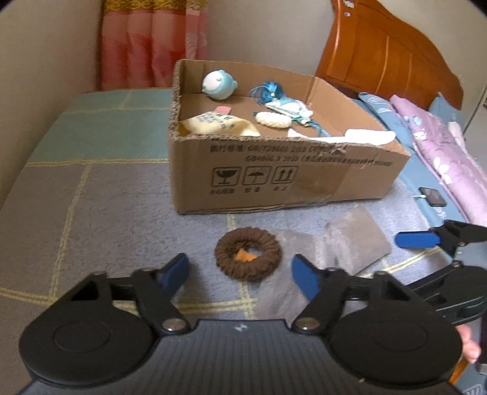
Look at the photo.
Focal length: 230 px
Any idea how wide the brown fabric scrunchie located at (259, 268) is? Roughly is fine.
Answer: Around 5 cm across.
Need to know the nearer one: the brown fabric scrunchie located at (259, 268) or the blue round plush toy located at (218, 84).
Answer: The brown fabric scrunchie is closest.
